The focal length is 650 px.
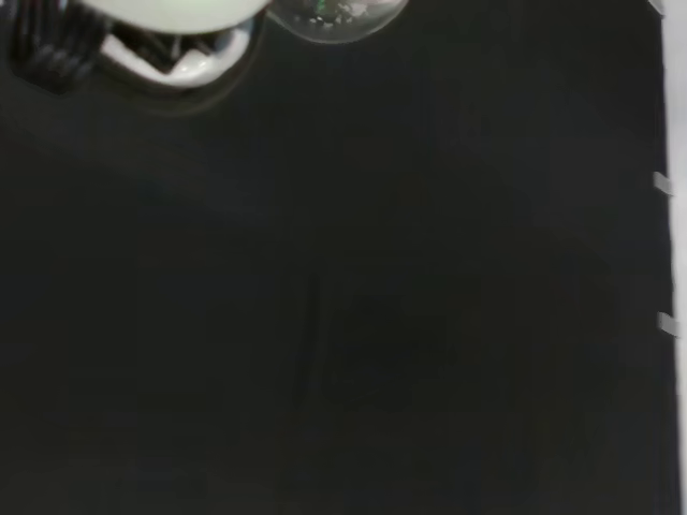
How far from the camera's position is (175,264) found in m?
0.34

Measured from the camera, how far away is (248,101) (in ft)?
1.28

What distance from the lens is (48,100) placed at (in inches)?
12.31

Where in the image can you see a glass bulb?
[334, 16]

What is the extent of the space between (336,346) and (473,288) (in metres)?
0.15

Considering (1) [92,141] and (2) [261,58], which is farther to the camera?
(2) [261,58]

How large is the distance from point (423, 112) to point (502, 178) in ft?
0.34

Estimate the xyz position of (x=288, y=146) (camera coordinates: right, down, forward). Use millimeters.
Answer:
(-36, -70, 406)

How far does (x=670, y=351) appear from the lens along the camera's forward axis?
0.71 metres

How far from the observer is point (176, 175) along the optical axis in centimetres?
35.2

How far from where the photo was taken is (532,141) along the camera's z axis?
59.8 cm

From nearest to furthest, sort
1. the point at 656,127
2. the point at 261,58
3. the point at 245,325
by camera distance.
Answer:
the point at 245,325
the point at 261,58
the point at 656,127

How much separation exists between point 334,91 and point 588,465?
0.38 m

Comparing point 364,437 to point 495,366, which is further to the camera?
point 495,366

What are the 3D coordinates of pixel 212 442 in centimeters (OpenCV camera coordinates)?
(-6.9, 9.5, 34.0)

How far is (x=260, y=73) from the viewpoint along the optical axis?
40.0cm

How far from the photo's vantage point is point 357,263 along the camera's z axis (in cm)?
43.0

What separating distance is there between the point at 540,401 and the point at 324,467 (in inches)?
8.98
